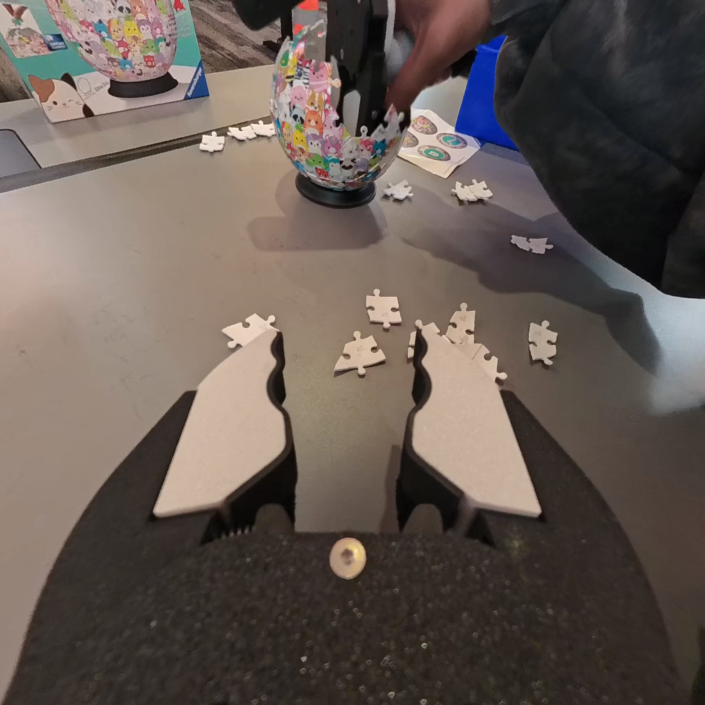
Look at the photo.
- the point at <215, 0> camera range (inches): 113.4
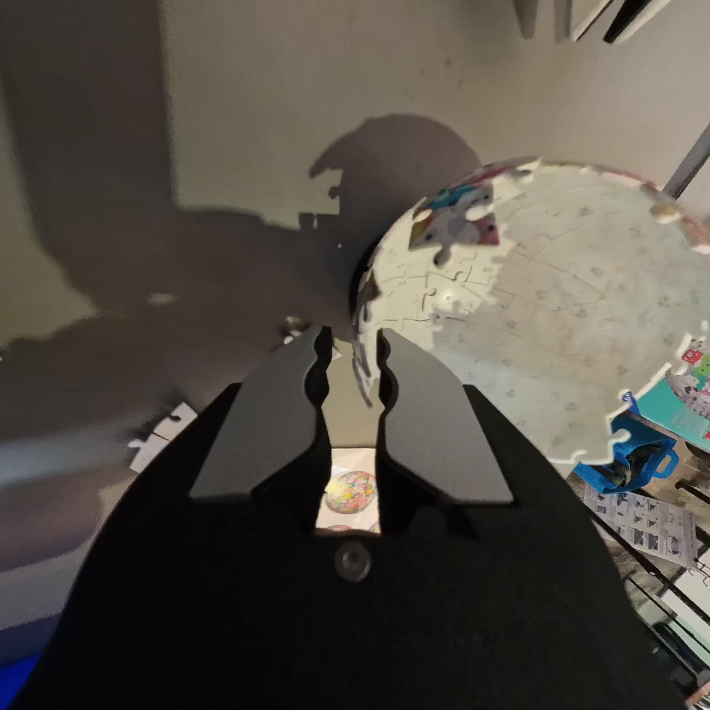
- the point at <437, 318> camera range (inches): 6.5
